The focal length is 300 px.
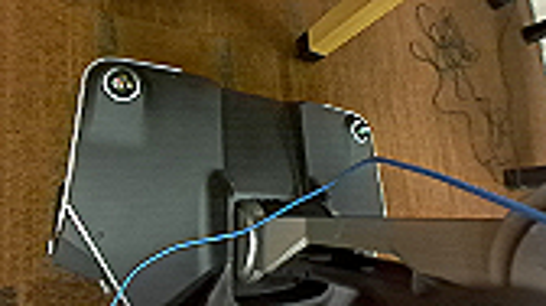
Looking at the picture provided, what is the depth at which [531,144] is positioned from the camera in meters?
2.06

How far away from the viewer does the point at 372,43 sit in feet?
4.32

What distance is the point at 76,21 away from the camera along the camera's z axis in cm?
70.2

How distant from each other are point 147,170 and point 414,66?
1.42 meters

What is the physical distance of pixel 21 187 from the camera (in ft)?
1.96

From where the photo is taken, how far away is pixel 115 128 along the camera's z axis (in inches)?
17.69

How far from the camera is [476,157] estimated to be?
1632 mm

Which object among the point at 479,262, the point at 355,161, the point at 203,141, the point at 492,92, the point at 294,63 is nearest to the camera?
the point at 479,262

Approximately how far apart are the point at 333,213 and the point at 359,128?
0.810 feet

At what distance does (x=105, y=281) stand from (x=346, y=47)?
44.82 inches

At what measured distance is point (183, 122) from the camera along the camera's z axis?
1.664 ft

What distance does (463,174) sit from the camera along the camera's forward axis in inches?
60.00

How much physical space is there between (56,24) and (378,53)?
3.868ft

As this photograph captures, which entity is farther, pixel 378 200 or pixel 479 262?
pixel 378 200

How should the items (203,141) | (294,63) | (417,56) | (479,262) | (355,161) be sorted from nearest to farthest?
(479,262), (203,141), (355,161), (294,63), (417,56)

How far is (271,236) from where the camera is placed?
406 mm

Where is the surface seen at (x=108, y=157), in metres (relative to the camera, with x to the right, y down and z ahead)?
(-0.242, 0.007, 0.436)

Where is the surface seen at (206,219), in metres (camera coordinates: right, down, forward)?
(-0.106, 0.107, 0.473)

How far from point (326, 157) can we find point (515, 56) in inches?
94.15

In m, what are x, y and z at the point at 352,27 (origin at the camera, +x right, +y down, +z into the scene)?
(0.241, -0.379, 0.891)

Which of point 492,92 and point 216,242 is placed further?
point 492,92

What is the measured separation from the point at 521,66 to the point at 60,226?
293.8 cm

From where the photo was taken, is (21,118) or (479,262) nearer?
(479,262)
